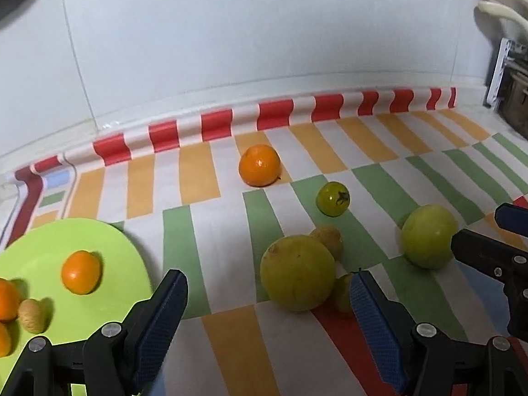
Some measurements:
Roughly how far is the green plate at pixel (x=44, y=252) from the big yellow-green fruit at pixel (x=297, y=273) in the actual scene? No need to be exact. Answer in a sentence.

The actual distance between the green plate and the big yellow-green fruit is close to 24 centimetres.

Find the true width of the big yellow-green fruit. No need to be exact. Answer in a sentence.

From the image, the width of the big yellow-green fruit is estimated at 5 centimetres.

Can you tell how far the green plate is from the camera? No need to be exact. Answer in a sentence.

Seen from the camera, the green plate lies at a depth of 20 centimetres.

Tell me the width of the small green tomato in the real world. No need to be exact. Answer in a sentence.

A gripper closing on the small green tomato needs an opening of about 3 centimetres.

